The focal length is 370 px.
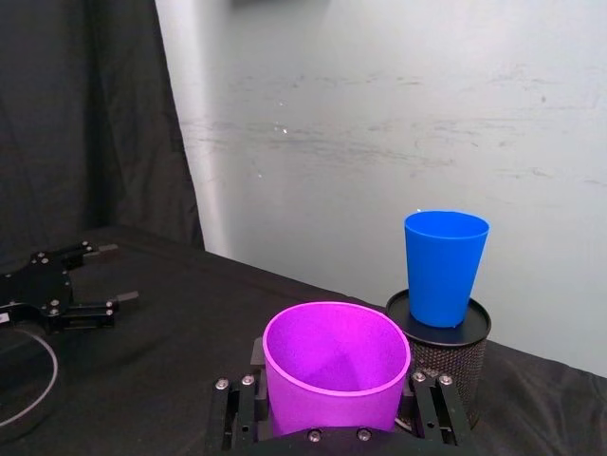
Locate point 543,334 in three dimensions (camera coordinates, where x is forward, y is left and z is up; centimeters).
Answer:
(66.5, -43.4, -19.1)

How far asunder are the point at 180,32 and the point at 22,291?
0.819m

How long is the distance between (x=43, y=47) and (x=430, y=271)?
815 mm

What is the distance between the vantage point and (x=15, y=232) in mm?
729

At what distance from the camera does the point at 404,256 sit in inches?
30.68

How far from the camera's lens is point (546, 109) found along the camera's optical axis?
1.832 ft

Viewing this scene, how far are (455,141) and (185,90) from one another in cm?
70.5

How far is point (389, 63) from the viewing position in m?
0.671

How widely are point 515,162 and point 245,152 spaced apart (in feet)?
1.986

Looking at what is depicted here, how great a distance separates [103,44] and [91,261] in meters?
0.605

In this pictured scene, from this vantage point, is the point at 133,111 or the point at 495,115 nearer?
the point at 495,115

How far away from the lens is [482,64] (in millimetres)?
588

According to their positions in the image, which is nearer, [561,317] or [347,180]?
[561,317]

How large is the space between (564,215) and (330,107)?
46.1 centimetres

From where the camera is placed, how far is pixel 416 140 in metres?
0.686

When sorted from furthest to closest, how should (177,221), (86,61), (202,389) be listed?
(177,221)
(86,61)
(202,389)

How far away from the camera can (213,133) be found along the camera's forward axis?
0.988 meters

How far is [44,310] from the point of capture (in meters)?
0.318

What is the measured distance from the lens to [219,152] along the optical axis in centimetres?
100.2

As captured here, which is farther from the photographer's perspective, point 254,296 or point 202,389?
point 254,296

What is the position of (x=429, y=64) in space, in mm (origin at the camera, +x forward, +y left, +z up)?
(633, -216, 279)

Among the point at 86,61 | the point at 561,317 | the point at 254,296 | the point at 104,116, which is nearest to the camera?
the point at 254,296

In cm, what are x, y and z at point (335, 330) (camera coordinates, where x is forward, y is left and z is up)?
(16.0, -1.4, -4.4)
